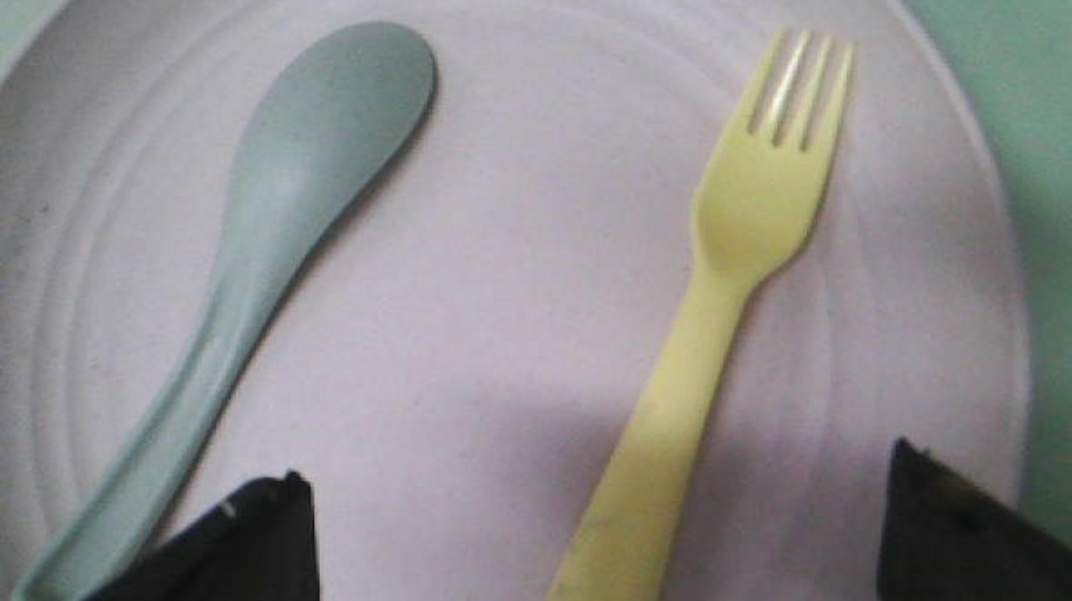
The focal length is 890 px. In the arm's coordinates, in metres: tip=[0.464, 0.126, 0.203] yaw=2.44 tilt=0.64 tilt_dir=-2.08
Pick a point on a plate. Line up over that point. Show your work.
Plate: at (446, 374)
Spot straight below the gripper: (643, 535)
Offset right in the picture: about -0.043 m
Offset up in the picture: about 0.036 m
Picture right, in the arm's axes = (cos(yaw), sin(yaw)) = (cos(2.44), sin(2.44)) = (-0.764, 0.645)
Picture up, in the arm's axes = (-sin(yaw), cos(yaw)) = (-0.645, -0.764)
Move = offset right * picture right + offset up * picture up = -0.043 * (-0.764, 0.645) + 0.036 * (-0.645, -0.764) = (0.010, -0.055) m
New position = tip + move = (0.464, 0.126) + (0.010, -0.055) = (0.474, 0.071) m
Distance to move = sqrt(0.010^2 + (-0.055)^2) = 0.056 m
Lined up to begin with (within 0.02 m)? 0.056 >= 0.02, so no
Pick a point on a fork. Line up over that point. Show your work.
Fork: at (765, 180)
Spot straight below the gripper: (643, 535)
Offset right in the picture: about 0.030 m
Offset up in the picture: about 0.075 m
Picture right, in the arm's axes = (cos(yaw), sin(yaw)) = (cos(2.44), sin(2.44)) = (-0.764, 0.645)
Picture up, in the arm's axes = (-sin(yaw), cos(yaw)) = (-0.645, -0.764)
Move = offset right * picture right + offset up * picture up = 0.030 * (-0.764, 0.645) + 0.075 * (-0.645, -0.764) = (-0.071, -0.038) m
New position = tip + move = (0.464, 0.126) + (-0.071, -0.038) = (0.393, 0.088) m
Distance to move = sqrt((-0.071)^2 + (-0.038)^2) = 0.081 m
Lined up to begin with (within 0.02 m)? 0.081 >= 0.02, so no
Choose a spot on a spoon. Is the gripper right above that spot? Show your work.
Spoon: at (340, 111)
Spot straight below the gripper: (643, 535)
Offset right in the picture: about -0.063 m
Offset up in the picture: about 0.092 m
Picture right, in the arm's axes = (cos(yaw), sin(yaw)) = (cos(2.44), sin(2.44)) = (-0.764, 0.645)
Picture up, in the arm's axes = (-sin(yaw), cos(yaw)) = (-0.645, -0.764)
Move = offset right * picture right + offset up * picture up = -0.063 * (-0.764, 0.645) + 0.092 * (-0.645, -0.764) = (-0.011, -0.111) m
New position = tip + move = (0.464, 0.126) + (-0.011, -0.111) = (0.453, 0.015) m
Distance to move = sqrt((-0.011)^2 + (-0.111)^2) = 0.112 m
Lined up (within 0.02 m)? 0.112 >= 0.02, so no
